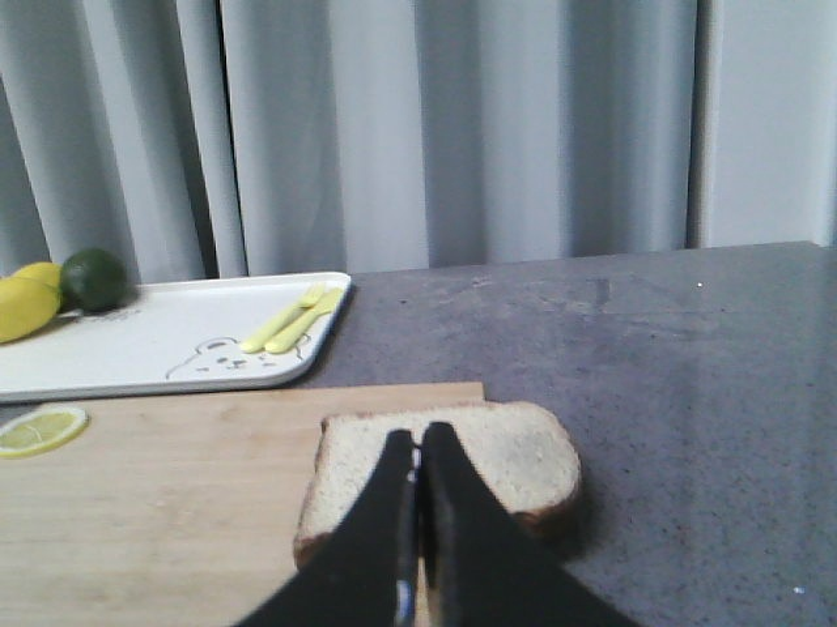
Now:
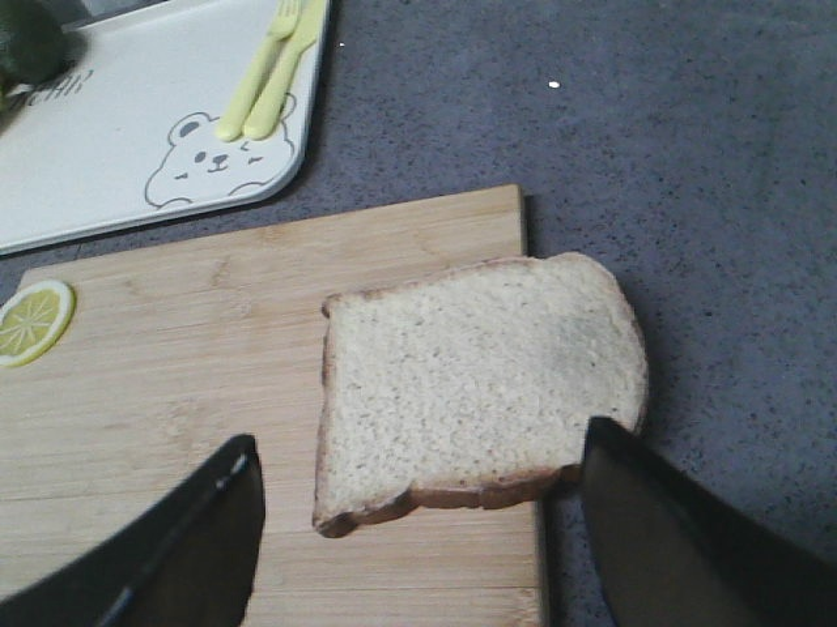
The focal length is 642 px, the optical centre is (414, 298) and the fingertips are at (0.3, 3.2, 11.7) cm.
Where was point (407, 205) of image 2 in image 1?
[394, 386]
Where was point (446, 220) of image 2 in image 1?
[424, 394]
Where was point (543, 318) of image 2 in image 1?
[501, 434]
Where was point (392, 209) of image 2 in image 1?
[382, 387]
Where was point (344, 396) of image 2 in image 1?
[334, 468]
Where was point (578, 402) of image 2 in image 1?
[527, 479]
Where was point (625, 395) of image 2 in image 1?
[564, 476]
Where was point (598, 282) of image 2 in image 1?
[543, 419]
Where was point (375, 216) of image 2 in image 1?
[368, 390]
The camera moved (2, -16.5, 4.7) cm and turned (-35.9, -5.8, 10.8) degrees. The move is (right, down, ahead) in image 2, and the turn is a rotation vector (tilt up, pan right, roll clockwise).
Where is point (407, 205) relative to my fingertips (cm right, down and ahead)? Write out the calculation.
In image 1: (394, 386)
Lens distortion: small
With the camera's turn undone = (394, 386) rotated by (35.9, 5.8, -10.8) degrees = (439, -47)
Parallax in y = -47 - 205 = -252 px
Pixels from centre = -47 - 298 = -345 px
Depth = (focal length * move down - pixels from centre * move ahead) / parallax = (642 * (-16.5) - (-345) * 4.7) / (-252) = (-10593 - (-1621.5)) / (-252) = -8971.5 / (-252) = 35.6 cm
Right of the camera = (x - centre x) * depth / focal length = (407 - 414) * 35.6 / 642 = -0.4 cm
Down from the camera = (y - centre y) * depth / focal length = (205 - 298) * 35.6 / 642 = -5.2 cm
From the fingertips = (right, down, depth) - fingertips = (-0.4, -5.2, 35.6) - (0.3, 3.2, 11.7) = (-0.7, -8.4, 23.9) cm
Would the fingertips close on that exact spot? no
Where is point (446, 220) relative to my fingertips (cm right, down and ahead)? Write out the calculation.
In image 1: (424, 394)
Lens distortion: small
With the camera's turn undone = (424, 394) rotated by (35.9, 5.8, -10.8) degrees = (474, -45)
Parallax in y = -45 - 220 = -265 px
Pixels from centre = -45 - 298 = -343 px
Depth = (focal length * move down - pixels from centre * move ahead) / parallax = (642 * (-16.5) - (-343) * 4.7) / (-265) = (-10593 - (-1612.1)) / (-265) = -8980.9 / (-265) = 33.9 cm
Right of the camera = (x - centre x) * depth / focal length = (446 - 414) * 33.9 / 642 = 1.7 cm
Down from the camera = (y - centre y) * depth / focal length = (220 - 298) * 33.9 / 642 = -4.1 cm
From the fingertips = (right, down, depth) - fingertips = (1.7, -4.1, 33.9) - (0.3, 3.2, 11.7) = (1.4, -7.3, 22.2) cm
Would the fingertips close on that exact spot? no
